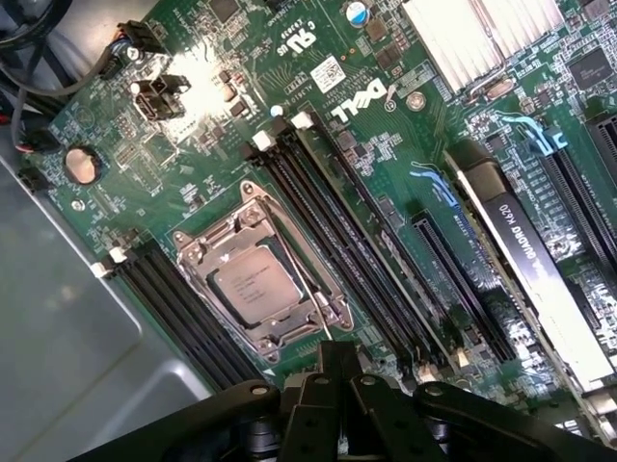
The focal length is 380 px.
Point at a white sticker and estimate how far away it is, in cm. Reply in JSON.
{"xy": [329, 74], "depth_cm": 17.3}
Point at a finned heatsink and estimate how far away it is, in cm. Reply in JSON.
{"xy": [469, 36], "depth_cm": 14.7}
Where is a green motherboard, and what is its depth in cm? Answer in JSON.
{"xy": [252, 64], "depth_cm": 18.0}
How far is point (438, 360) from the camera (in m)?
0.197
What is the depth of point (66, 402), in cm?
19.2
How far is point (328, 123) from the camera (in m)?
0.182
